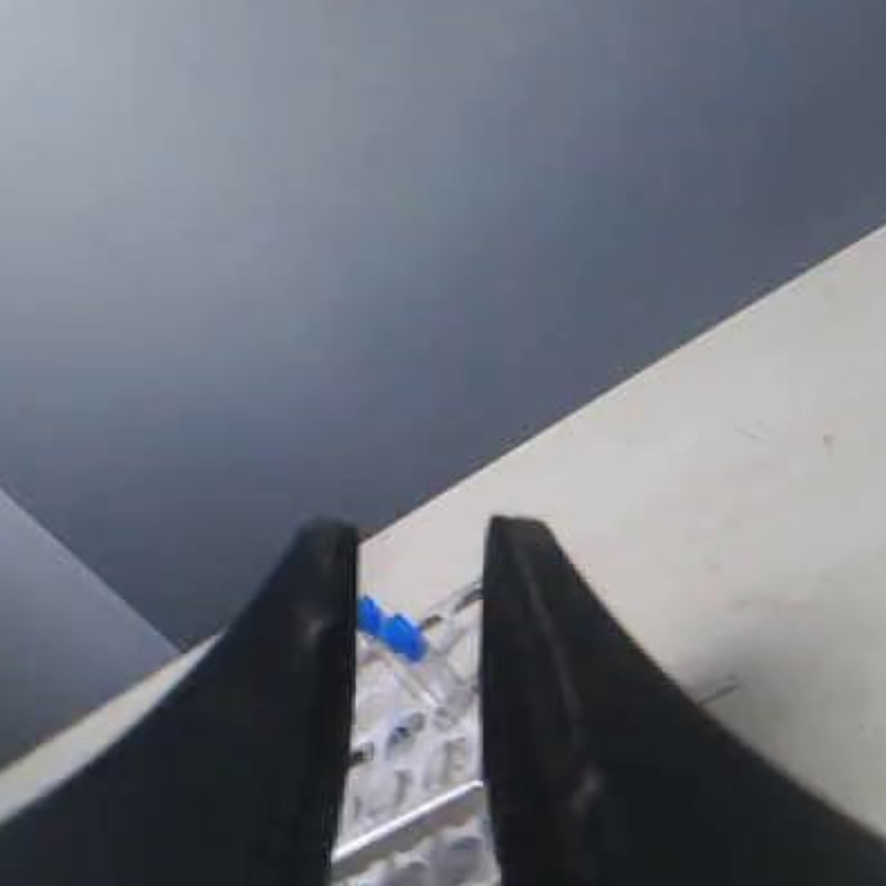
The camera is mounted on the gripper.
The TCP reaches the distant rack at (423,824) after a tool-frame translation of 0.1 inches right, 8.5 inches down and 7.1 inches forward.
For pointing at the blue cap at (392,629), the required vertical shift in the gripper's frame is down.
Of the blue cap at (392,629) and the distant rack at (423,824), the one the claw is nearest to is the distant rack.
